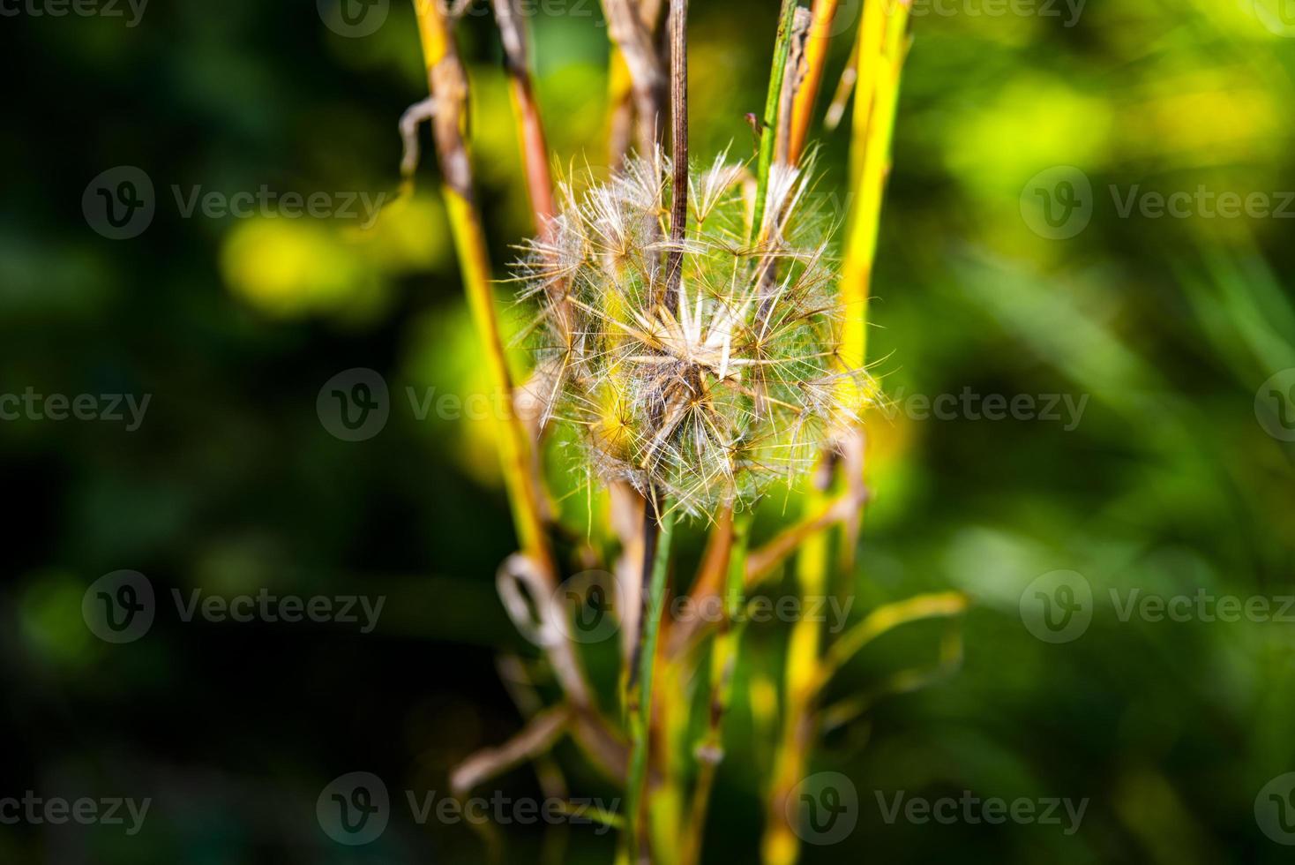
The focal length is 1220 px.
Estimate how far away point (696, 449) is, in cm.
16.3
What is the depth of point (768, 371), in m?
0.166
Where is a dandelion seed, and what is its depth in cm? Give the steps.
Position in the image: (700, 347)
Endpoints: (608, 184), (774, 482)
Size in pixels = √((774 − 608)² + (482 − 184)²) = 341 px
True size ≈ 4.6 cm
Depth = focal length × true size / size in pixels = 1220 × 4.6 / 341 = 16.5 cm
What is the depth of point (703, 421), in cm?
16.2
